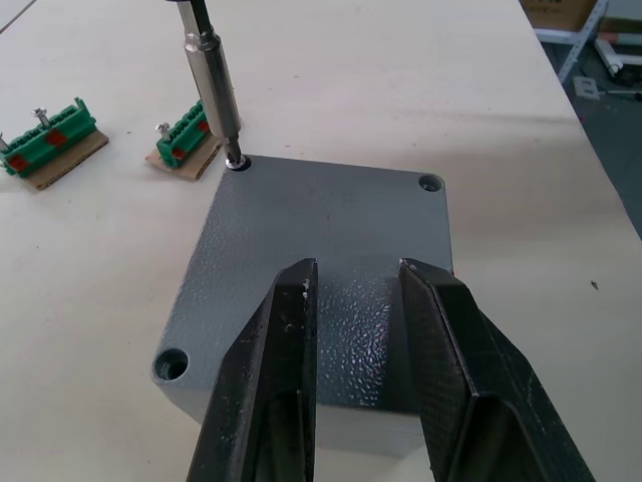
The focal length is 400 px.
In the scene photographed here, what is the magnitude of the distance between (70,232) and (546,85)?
0.976 ft

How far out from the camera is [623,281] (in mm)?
176

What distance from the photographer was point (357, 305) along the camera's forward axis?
10.0cm

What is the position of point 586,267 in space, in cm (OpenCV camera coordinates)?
(12.1, 1.3, 17.9)

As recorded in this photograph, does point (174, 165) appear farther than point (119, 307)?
Yes

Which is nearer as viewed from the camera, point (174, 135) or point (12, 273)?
point (12, 273)

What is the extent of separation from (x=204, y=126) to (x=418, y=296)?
0.17 metres

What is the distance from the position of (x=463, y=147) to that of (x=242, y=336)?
192mm

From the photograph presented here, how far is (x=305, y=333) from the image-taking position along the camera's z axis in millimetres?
68

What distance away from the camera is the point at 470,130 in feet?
0.77

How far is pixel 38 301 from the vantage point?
0.515 ft

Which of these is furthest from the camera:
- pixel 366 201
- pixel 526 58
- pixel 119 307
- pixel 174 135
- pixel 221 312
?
pixel 526 58

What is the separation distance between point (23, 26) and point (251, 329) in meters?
0.33

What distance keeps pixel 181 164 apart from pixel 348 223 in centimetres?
12.1

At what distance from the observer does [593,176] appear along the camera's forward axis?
0.709 feet

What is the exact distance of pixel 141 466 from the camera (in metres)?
0.12

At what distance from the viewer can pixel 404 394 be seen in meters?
0.09

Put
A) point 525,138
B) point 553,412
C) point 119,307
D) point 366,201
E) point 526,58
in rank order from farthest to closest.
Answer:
point 526,58
point 525,138
point 119,307
point 366,201
point 553,412

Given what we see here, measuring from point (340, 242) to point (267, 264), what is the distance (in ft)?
0.07

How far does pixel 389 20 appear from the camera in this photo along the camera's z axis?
0.30 meters

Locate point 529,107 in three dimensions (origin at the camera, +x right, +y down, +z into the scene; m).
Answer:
(0.131, -0.083, 0.249)

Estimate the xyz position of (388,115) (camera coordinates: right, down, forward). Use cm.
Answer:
(4.0, -7.3, 23.6)

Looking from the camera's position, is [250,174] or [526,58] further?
[526,58]
